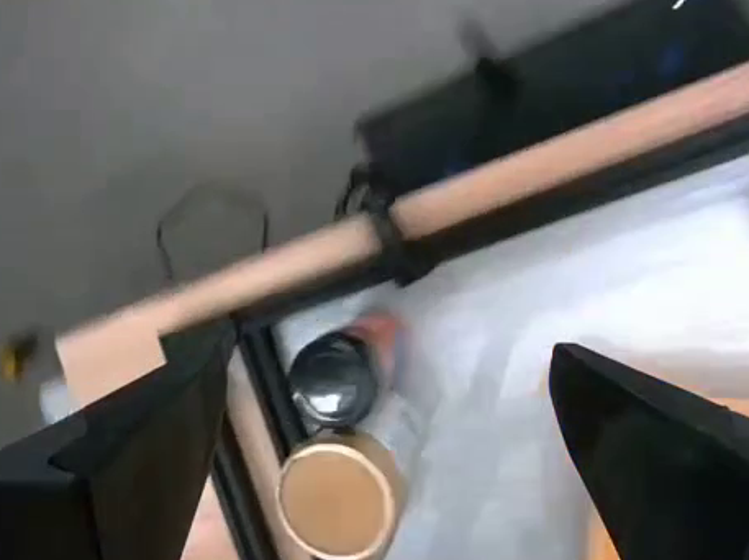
I'm trying to aim at the tan-topped jar at (336,500) — tell me the sideways and up/down shift. Measure in inches. Roughly is fine.
Left: 1 in / down: 5 in.
I'm trying to aim at the dark-lidded jar at (331,377) — tell me the sideways and up/down shift. Measure in inches. Roughly is fine.
Left: 1 in / down: 3 in.
What's the along-axis gap between the gripper tips and the tan-topped jar at (336,500) (inches)? Roughly is fine.
4 in.
How far is the dark-lidded jar at (331,377) in front of your fingers, counting only the direction they point (inches)? Roughly is fine.
5 in.
